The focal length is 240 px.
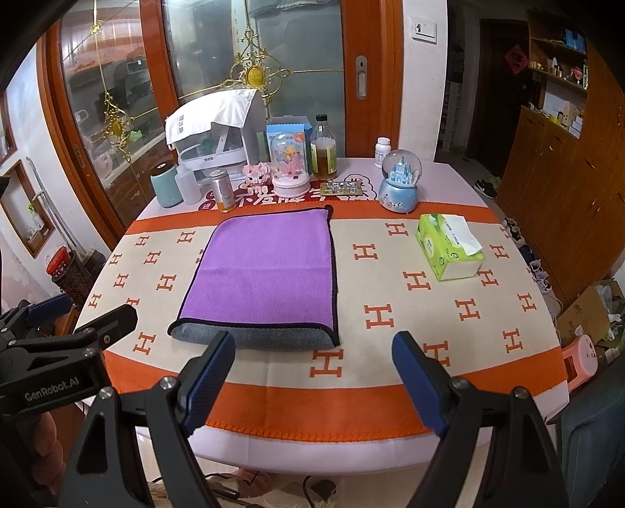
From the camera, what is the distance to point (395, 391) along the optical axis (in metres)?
0.299

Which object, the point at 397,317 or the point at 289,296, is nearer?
the point at 397,317

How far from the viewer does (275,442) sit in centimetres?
26.3

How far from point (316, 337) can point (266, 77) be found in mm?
800

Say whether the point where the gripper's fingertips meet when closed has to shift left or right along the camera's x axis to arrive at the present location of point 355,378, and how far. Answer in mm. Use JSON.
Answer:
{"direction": "right", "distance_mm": 60}

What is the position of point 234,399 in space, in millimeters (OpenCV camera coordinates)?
(-118, 195, 304)

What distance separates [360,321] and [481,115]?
3391 mm

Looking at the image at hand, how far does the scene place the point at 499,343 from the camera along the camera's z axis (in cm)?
31.7

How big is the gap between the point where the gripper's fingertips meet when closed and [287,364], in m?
0.241

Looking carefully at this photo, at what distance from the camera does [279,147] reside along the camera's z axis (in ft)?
2.127

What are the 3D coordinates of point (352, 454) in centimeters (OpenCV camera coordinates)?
(5.2, 24.7, 24.6)

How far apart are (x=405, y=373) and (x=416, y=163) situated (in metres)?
0.515

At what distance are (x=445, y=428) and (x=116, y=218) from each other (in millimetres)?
1604

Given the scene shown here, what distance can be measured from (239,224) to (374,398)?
0.476 m

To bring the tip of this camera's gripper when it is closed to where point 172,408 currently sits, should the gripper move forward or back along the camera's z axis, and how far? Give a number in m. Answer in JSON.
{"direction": "back", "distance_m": 0.062}

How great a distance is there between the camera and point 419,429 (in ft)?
0.837

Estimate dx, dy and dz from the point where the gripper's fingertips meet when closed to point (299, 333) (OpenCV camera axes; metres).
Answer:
(-0.022, 0.059, 0.219)

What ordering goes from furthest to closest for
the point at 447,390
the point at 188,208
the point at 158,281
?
the point at 188,208 → the point at 158,281 → the point at 447,390

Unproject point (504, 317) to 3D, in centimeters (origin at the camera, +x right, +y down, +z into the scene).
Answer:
(37.0, 9.5, 34.7)

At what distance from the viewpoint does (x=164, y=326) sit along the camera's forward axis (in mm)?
389

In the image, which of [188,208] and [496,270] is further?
[188,208]

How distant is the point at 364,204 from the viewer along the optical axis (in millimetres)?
591

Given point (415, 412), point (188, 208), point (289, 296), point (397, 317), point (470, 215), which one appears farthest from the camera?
point (188, 208)

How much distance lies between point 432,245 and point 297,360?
32.2 centimetres

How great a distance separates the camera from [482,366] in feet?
0.980

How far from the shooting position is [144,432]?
9.86 inches

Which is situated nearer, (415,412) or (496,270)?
(415,412)
